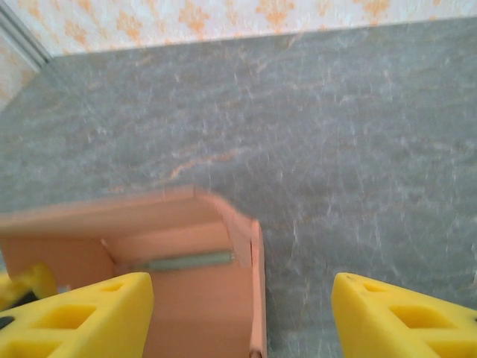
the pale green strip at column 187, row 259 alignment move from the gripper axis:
Left by 5.1 centimeters and down by 11.6 centimeters.
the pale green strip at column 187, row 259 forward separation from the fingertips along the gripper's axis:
14.1 centimeters.
